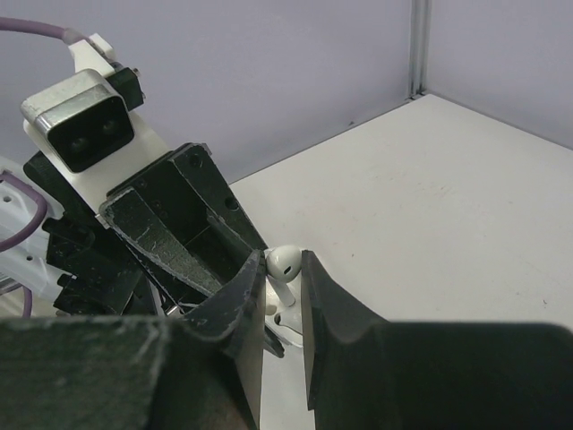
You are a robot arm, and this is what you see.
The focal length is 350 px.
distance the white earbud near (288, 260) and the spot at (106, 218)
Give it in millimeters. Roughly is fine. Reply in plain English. Just about 105mm.
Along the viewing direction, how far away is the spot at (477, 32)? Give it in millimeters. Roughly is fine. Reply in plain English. 672mm, roughly.
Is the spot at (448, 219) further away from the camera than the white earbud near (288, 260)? Yes
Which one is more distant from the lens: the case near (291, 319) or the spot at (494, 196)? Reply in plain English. The spot at (494, 196) sits farther back.
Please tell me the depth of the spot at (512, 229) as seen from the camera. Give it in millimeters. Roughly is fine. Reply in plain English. Close to 491mm.
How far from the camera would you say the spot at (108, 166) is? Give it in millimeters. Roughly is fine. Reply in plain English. Looks like 201mm.
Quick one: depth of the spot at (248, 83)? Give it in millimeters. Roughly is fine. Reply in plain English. Depth: 681mm.
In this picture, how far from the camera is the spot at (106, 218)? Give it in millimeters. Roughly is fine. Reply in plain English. The camera is 181mm from the spot at (106, 218).
